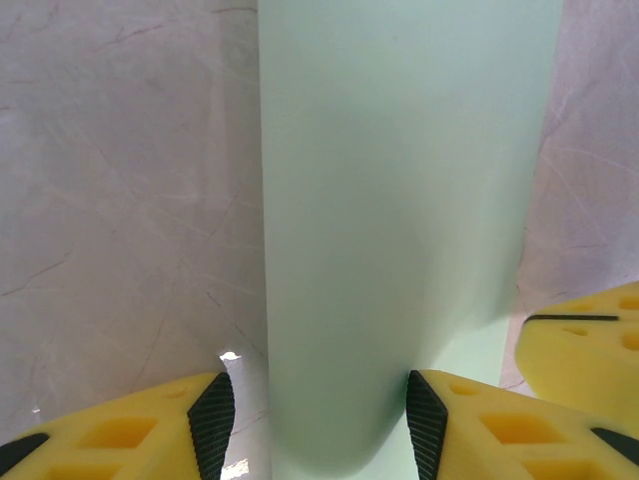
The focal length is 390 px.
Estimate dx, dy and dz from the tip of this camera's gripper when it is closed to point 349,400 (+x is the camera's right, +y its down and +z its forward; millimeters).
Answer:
(9, 8, 14)

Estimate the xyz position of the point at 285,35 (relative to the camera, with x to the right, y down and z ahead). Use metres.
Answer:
(-0.006, -0.040, 0.075)

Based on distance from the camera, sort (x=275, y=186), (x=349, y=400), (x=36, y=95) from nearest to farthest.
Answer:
(x=36, y=95) → (x=275, y=186) → (x=349, y=400)

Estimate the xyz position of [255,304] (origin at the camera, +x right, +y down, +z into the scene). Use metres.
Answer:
(-0.013, 0.014, 0.089)

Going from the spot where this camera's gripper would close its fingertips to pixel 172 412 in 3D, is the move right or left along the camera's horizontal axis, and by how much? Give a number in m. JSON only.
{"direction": "left", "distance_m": 0.026}

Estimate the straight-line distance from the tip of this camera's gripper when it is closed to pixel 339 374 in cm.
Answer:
1.1

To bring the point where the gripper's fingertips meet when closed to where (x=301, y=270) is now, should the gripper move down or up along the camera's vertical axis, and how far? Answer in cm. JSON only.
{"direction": "up", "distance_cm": 2.8}

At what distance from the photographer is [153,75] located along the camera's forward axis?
6.8 centimetres

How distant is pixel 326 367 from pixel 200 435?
3.7 centimetres

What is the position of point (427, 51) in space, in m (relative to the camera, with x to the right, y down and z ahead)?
(0.026, -0.043, 0.089)

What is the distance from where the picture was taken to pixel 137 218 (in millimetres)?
74

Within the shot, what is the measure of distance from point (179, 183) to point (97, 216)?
0.016 metres

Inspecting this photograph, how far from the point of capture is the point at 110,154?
0.226 feet

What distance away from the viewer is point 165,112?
0.071 m

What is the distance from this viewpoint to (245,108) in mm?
76

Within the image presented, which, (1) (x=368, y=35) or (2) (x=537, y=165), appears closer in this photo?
(1) (x=368, y=35)

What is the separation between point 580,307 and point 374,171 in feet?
0.238

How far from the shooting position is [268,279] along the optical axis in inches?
3.49

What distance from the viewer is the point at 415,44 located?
8.7 centimetres

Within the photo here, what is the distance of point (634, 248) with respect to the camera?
148 mm

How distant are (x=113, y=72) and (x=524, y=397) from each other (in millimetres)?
93

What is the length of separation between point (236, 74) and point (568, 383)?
0.104m

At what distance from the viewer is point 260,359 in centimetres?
9.4

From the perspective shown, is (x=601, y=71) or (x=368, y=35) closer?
(x=368, y=35)

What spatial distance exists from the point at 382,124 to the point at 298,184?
0.024 metres

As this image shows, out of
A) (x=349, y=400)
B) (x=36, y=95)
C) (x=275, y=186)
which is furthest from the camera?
(x=349, y=400)

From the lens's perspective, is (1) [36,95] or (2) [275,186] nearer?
(1) [36,95]
